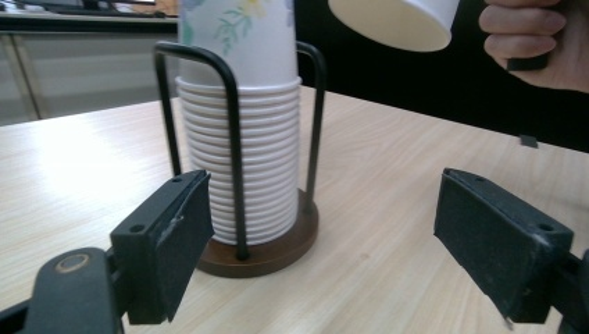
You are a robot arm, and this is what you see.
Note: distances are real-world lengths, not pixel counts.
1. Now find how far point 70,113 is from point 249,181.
Around 1507mm.
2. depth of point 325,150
Around 366mm.
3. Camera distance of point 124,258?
Around 64mm.
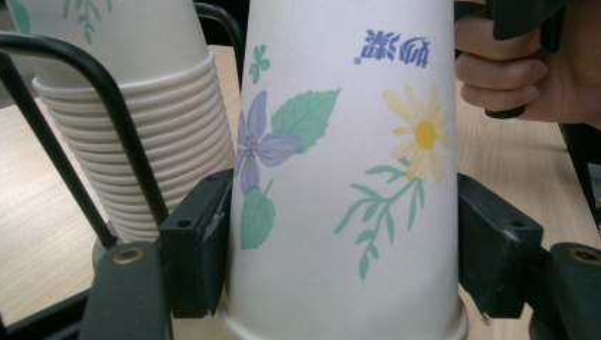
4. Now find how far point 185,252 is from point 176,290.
Around 10mm.
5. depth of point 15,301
Around 166mm.
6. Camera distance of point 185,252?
Around 65mm.
